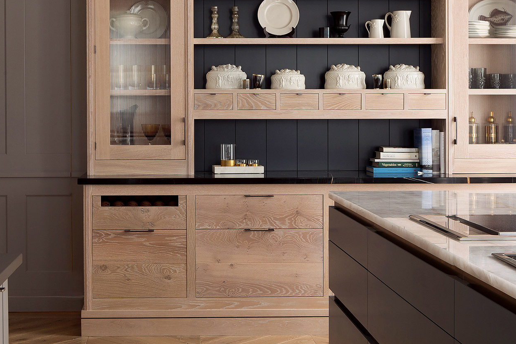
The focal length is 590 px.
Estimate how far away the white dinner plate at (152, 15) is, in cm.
345.1
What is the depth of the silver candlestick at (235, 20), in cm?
369.3
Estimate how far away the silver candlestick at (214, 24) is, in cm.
369.3
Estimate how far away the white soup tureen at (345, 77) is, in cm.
360.4
